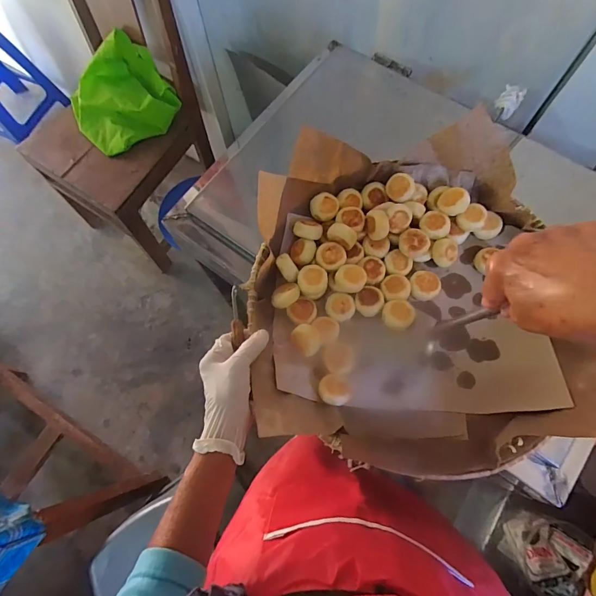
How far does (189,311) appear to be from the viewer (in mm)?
1384

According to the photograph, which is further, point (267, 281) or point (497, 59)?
point (497, 59)

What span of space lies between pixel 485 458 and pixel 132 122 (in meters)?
1.16

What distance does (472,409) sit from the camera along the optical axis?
1.501ft

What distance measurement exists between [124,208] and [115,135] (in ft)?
0.73

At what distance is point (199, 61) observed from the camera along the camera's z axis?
1.03 metres

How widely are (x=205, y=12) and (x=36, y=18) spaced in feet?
2.88

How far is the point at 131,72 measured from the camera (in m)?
1.02

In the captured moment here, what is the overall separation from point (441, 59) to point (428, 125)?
26.1 centimetres

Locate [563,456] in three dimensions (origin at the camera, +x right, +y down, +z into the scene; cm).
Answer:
(33.2, 19.8, 45.5)

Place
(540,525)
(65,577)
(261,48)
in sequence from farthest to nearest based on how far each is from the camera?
(65,577) → (261,48) → (540,525)

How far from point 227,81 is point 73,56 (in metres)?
0.79

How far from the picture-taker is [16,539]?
593mm

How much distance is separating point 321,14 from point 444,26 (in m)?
0.28

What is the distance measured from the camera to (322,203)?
20.45 inches

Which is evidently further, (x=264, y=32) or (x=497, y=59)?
(x=264, y=32)

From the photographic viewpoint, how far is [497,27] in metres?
0.69

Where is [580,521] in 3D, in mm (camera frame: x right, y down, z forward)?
(528, 417, 679)

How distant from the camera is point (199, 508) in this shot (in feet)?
1.18

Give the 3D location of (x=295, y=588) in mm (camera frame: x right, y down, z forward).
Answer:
(-2, 263, 330)

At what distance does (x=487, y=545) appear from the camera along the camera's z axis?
0.75 metres

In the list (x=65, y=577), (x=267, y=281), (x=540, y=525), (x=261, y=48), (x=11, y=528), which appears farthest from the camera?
(x=65, y=577)

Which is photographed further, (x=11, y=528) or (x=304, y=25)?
(x=304, y=25)
